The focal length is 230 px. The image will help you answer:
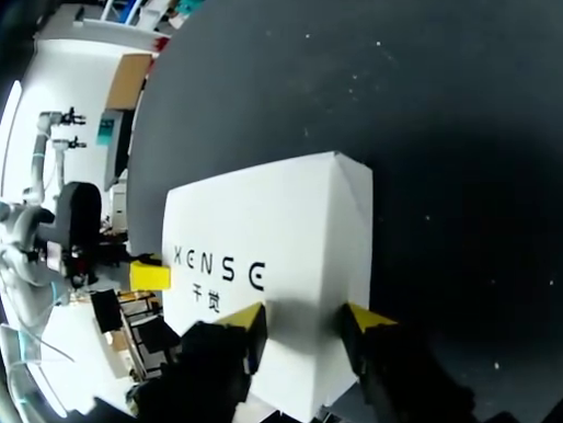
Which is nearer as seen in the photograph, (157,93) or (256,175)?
(256,175)

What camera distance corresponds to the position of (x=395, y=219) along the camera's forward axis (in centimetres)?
11.8

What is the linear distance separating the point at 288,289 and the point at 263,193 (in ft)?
0.162

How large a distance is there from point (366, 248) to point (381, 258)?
0.015 m

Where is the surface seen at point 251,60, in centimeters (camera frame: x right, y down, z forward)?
(-3.6, -16.2, 20.8)

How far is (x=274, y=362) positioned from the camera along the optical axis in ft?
0.330

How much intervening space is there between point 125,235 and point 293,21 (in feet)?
9.414

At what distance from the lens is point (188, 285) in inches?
6.62

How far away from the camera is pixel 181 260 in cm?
18.1

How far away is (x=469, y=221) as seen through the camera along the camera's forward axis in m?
0.089

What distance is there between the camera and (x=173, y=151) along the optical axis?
33.4 cm

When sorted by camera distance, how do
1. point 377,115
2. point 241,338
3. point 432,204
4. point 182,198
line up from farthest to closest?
point 182,198 → point 377,115 → point 432,204 → point 241,338

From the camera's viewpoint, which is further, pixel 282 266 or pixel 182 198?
pixel 182 198

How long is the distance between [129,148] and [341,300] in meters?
1.388

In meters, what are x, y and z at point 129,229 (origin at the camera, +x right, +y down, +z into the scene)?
(-0.481, 0.053, 0.609)

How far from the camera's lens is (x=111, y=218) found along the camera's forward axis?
2.143m

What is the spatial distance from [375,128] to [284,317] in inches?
4.63

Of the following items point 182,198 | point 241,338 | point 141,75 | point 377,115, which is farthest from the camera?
point 141,75

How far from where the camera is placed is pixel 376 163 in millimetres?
126

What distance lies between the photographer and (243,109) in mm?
212

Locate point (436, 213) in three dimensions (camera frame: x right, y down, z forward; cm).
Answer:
(8.2, 0.0, 10.2)

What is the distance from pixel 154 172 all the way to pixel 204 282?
34.8cm

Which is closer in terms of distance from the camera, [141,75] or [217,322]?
[217,322]
